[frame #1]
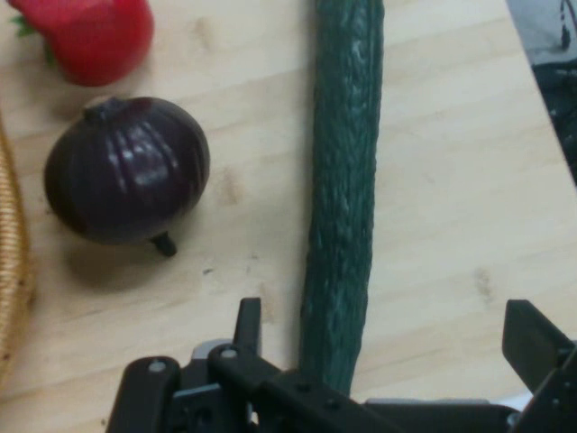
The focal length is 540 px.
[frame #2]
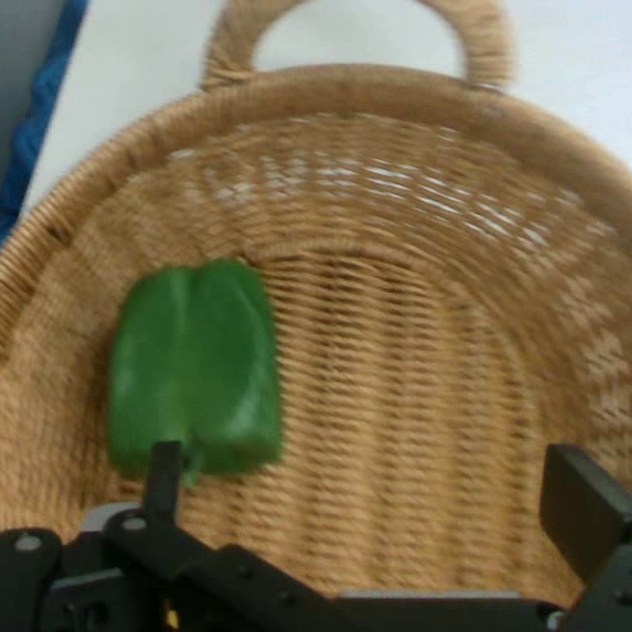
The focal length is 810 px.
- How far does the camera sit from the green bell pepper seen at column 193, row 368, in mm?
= 282
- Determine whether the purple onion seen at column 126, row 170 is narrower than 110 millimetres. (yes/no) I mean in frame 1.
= yes
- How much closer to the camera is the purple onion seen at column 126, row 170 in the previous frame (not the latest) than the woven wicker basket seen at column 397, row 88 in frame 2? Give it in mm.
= 48
